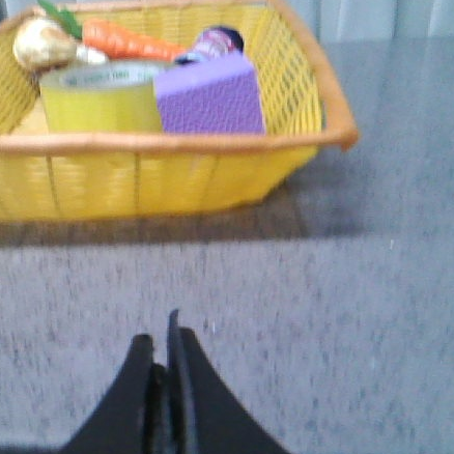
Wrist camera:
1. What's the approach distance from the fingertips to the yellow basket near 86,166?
About 6.7 inches
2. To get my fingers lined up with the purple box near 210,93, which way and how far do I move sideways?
Right: 1.1 inches
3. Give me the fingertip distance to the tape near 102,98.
About 10.4 inches
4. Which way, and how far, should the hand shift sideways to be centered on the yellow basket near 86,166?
Left: 1.6 inches
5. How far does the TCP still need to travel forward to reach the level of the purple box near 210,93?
About 8.1 inches
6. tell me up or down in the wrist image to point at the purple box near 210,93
Up
